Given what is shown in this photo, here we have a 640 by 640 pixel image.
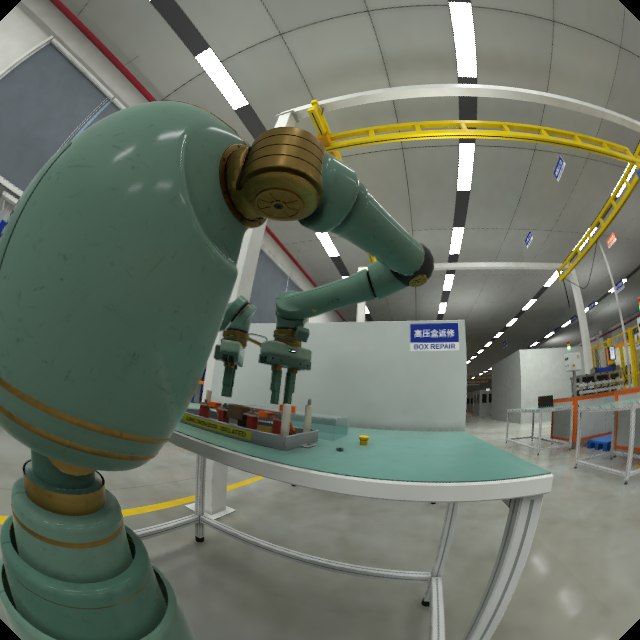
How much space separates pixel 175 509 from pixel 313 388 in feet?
4.376

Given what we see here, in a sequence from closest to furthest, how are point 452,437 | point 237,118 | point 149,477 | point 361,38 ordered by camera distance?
point 452,437
point 149,477
point 361,38
point 237,118

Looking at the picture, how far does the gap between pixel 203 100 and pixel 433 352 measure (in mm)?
4686

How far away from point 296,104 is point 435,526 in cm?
516.6

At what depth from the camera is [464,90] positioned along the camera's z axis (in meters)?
1.804

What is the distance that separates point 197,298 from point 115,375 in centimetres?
10.7

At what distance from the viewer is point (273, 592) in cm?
66.6

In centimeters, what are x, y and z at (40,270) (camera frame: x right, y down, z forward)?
(-21.6, -3.8, 11.8)

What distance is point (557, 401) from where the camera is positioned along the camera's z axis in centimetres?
337.6

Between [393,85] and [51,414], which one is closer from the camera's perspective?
[51,414]

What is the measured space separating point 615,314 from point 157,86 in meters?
19.435

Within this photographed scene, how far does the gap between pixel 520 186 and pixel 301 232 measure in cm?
526.7

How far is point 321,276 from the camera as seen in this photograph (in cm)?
876.8

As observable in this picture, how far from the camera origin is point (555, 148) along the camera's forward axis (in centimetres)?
257.5

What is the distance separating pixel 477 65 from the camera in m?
1.877

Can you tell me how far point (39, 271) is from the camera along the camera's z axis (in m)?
0.118

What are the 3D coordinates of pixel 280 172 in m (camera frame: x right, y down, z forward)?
(-0.041, -0.155, 0.245)

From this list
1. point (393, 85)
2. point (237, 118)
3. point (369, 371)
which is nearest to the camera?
point (369, 371)

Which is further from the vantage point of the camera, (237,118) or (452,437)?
(237,118)

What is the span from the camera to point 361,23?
1.707 m

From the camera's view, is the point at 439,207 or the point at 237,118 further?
the point at 439,207

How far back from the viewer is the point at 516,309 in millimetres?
9341

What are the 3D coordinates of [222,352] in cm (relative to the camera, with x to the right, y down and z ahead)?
(-22.6, 7.5, 58.1)
